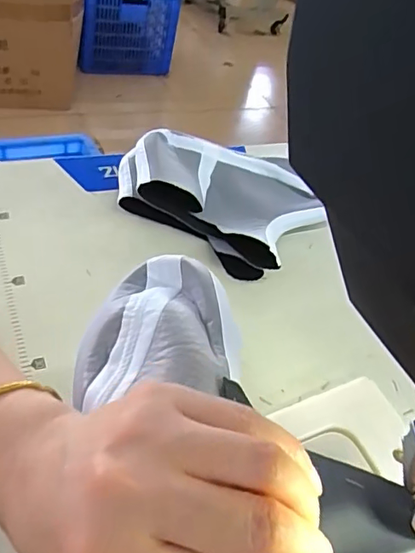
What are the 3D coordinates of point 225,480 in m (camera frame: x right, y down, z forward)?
(0.006, 0.065, 0.169)

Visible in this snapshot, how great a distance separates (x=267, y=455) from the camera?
171mm

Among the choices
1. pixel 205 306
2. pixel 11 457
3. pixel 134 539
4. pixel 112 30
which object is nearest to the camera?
pixel 134 539

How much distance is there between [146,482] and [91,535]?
21 millimetres

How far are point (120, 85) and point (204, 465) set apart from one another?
98.19 inches

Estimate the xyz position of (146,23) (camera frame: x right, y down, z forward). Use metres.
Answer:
(-0.309, -1.279, 2.563)

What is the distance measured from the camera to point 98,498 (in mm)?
159

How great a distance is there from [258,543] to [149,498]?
3.5cm

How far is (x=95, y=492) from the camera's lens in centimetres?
16.0

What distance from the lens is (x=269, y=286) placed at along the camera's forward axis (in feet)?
1.864

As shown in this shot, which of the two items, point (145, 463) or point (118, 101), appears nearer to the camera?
point (145, 463)

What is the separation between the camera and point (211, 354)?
0.875ft

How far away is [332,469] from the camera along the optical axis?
236 mm

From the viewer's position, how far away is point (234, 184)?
64.3 cm

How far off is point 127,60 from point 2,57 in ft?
2.743

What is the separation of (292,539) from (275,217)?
47.4cm

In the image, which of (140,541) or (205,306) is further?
(205,306)

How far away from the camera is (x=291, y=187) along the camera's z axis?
25.48 inches

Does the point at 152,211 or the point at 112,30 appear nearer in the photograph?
the point at 152,211

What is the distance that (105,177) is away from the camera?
652 millimetres

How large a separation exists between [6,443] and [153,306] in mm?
101

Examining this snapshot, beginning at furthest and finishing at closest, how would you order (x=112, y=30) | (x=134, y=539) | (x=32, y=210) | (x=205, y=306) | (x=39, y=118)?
(x=112, y=30) → (x=39, y=118) → (x=32, y=210) → (x=205, y=306) → (x=134, y=539)

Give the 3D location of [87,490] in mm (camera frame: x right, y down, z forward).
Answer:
(-37, 65, 162)
